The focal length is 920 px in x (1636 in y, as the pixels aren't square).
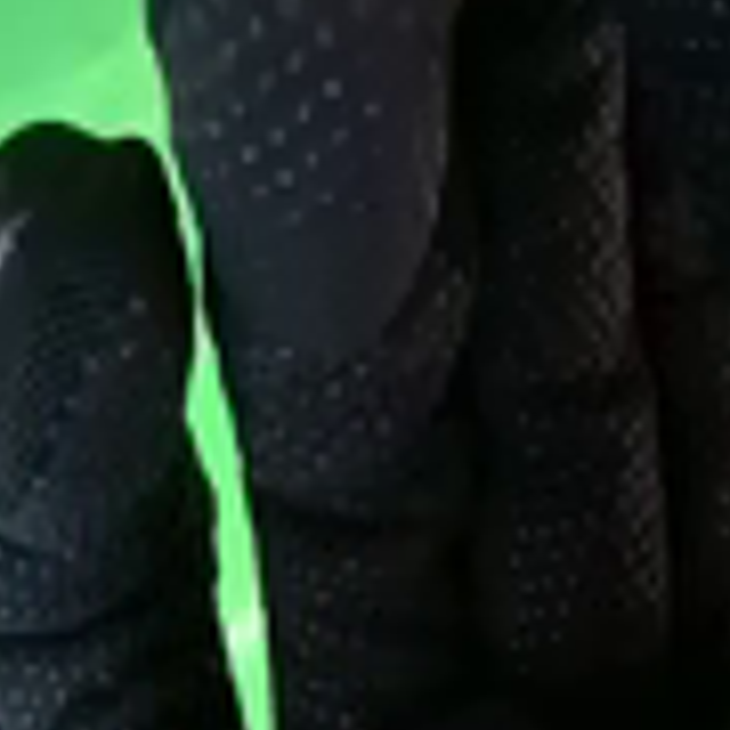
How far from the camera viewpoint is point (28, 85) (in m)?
0.527

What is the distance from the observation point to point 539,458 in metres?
0.098

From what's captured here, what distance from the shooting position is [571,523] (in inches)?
3.84

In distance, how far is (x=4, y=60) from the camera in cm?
52.4

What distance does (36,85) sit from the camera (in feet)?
1.731
